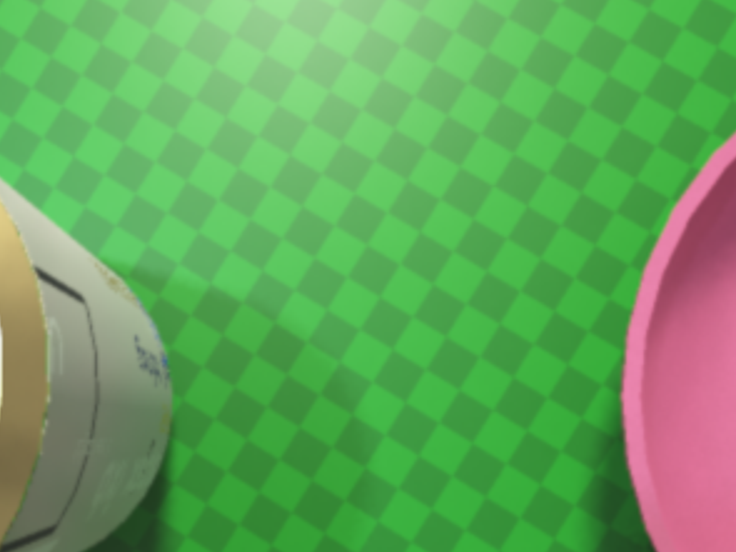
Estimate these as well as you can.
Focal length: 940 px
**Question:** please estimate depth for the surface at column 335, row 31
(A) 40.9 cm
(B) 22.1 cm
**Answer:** (B)

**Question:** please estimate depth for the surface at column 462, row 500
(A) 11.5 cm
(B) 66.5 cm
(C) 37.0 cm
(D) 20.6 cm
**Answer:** (D)

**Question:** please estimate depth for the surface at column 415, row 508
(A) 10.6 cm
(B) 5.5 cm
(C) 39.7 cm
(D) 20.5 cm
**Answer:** (D)

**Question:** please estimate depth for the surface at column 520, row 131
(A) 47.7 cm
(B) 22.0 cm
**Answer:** (B)

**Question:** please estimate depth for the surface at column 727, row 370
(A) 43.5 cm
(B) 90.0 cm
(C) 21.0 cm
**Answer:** (C)

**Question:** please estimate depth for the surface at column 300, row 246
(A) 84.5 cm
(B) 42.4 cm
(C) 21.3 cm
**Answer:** (C)

